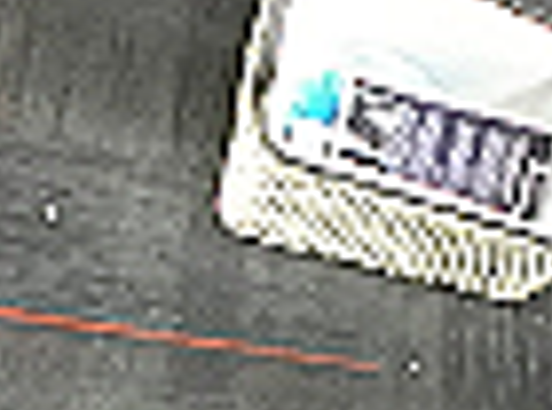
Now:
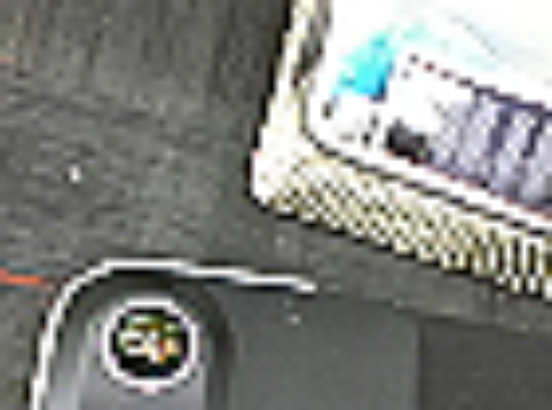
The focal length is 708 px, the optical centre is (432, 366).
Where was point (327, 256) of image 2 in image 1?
[296, 272]
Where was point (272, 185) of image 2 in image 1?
[240, 208]
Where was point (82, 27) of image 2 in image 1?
[51, 84]
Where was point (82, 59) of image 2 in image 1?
[53, 112]
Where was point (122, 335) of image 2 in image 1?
moved
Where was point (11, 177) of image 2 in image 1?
out of view
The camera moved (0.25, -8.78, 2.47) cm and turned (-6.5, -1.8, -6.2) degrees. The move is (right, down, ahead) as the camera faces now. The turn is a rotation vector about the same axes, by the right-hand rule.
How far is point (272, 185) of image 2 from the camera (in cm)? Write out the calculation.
In image 1: (240, 208)
Lens distortion: small
Without the rotation = (240, 208) rotated by (6.5, 1.8, 6.2) degrees = (281, 103)
Parallax in y = 103 − 185 = -82 px
Pixels from centre = 103 − 366 = -263 px
Depth = (focal length × move down − pixels from centre × move ahead) / parallax = (708 × (-8.78) − (-263) × 2.47) / (-82) = (-6216.24 − (-649.61)) / (-82) = -5566.63 / (-82) = 67.9 cm
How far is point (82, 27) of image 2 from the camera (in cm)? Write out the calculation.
In image 1: (51, 84)
Lens distortion: small
Without the rotation = (51, 84) rotated by (6.5, 1.8, 6.2) degrees = (97, -49)
Parallax in y = -49 − 27 = -76 px
Pixels from centre = -49 − 366 = -415 px
Depth = (focal length × move down − pixels from centre × move ahead) / parallax = (708 × (-8.78) − (-415) × 2.47) / (-76) = (-6216.24 − (-1025.05)) / (-76) = -5191.19 / (-76) = 68.3 cm
